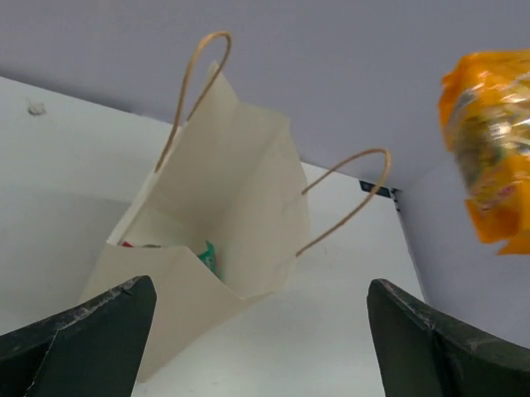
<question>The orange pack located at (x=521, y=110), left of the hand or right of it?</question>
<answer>Going by the photo, right.</answer>
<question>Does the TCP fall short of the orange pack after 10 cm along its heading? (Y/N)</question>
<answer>Y</answer>
